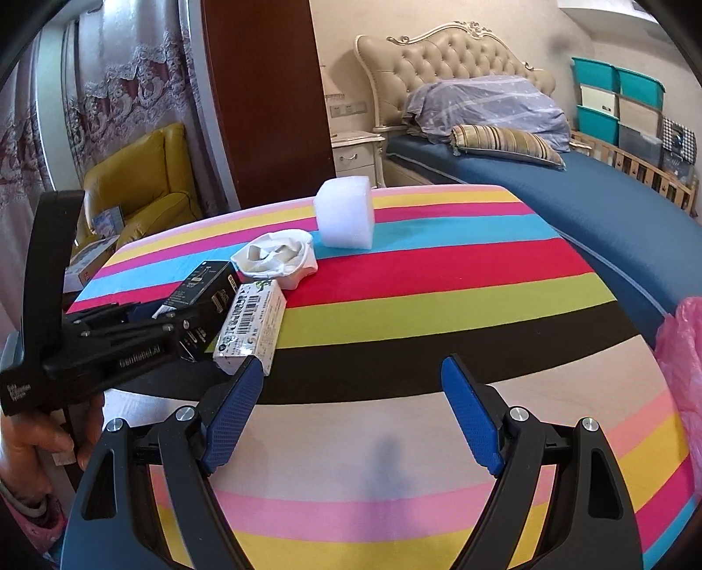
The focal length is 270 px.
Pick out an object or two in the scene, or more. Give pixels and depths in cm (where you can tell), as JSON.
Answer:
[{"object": "blue bed", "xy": [592, 205]}, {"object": "pink-bagged bin", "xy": [679, 350]}, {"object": "dark wooden panel", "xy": [263, 109], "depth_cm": 54.1}, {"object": "black box", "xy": [197, 289], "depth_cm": 19.4}, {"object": "white carton", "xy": [252, 324], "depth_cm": 17.7}, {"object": "yellow armchair", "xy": [140, 184], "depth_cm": 109.4}]

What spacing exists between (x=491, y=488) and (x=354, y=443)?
3.16 inches

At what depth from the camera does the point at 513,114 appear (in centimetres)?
121.2

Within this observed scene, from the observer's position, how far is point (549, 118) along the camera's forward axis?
1.20 meters

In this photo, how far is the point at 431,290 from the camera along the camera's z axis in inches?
8.68

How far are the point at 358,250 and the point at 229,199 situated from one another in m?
1.49

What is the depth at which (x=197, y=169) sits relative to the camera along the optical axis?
4.596ft

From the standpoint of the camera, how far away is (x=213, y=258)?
0.32m

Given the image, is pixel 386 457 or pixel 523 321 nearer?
pixel 386 457

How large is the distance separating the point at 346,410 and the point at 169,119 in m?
1.95

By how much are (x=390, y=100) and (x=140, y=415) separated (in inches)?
78.65

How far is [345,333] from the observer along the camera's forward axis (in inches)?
7.73

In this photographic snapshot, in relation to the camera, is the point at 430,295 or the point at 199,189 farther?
the point at 199,189

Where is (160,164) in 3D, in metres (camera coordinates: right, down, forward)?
(-1.087, -0.713, 1.117)

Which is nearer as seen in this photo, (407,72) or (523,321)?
(523,321)

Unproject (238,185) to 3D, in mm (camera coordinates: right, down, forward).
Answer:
(-310, -283, 646)

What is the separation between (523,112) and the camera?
1198 mm

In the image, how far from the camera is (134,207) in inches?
44.90
